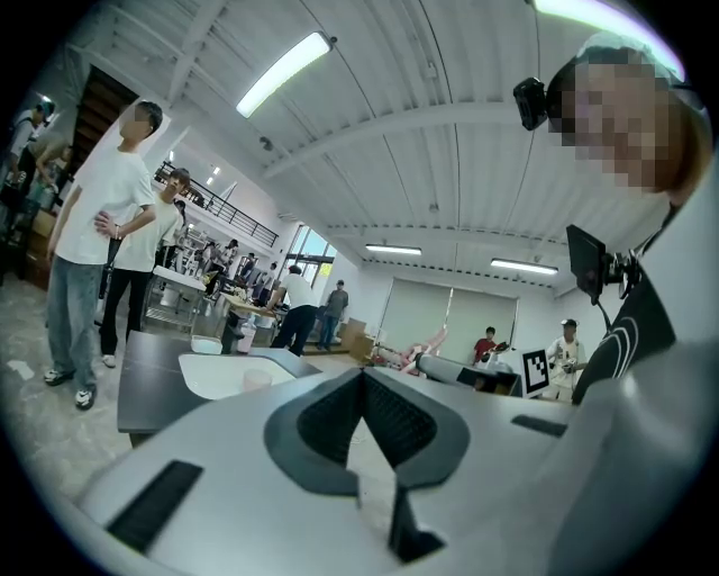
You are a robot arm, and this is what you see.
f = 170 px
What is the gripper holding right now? Nothing
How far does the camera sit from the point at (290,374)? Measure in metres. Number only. 0.66
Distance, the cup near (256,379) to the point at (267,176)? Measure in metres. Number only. 2.81
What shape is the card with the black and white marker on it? Roughly square
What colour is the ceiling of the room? The ceiling is white.
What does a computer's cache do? It keeps frequently used data close at hand so it can be reached faster.
